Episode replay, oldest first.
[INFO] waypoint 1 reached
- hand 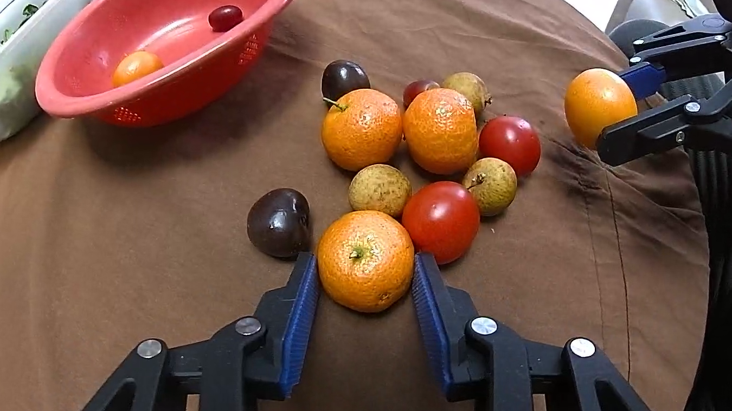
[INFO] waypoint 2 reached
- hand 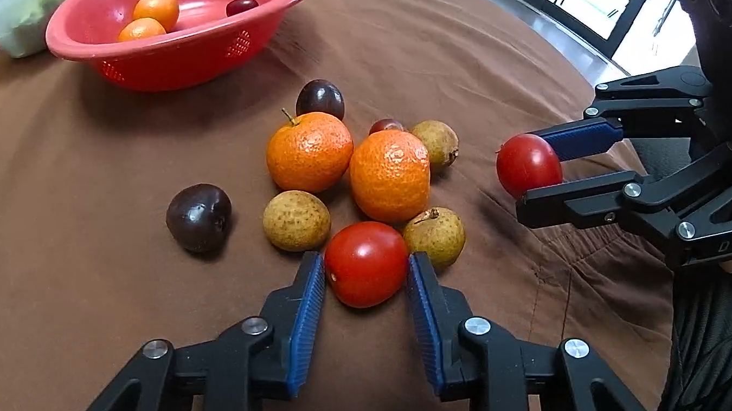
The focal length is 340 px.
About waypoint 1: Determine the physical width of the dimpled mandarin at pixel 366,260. Somewhere near 3.4 cm.
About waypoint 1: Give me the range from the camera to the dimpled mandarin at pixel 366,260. 11.1 cm or so.
